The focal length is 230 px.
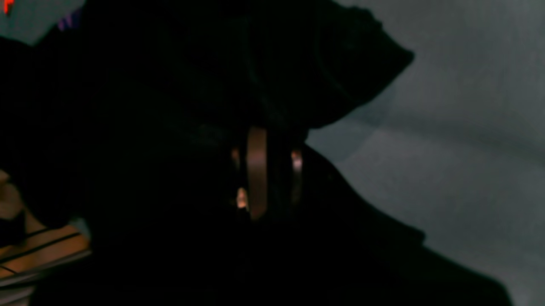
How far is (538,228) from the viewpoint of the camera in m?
0.07

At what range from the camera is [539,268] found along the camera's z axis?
7.3 centimetres

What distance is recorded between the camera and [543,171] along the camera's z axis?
0.07 meters

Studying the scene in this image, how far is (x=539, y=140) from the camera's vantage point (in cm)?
7.0

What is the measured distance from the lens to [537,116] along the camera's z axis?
0.07m

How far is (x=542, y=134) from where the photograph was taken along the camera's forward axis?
0.07 m
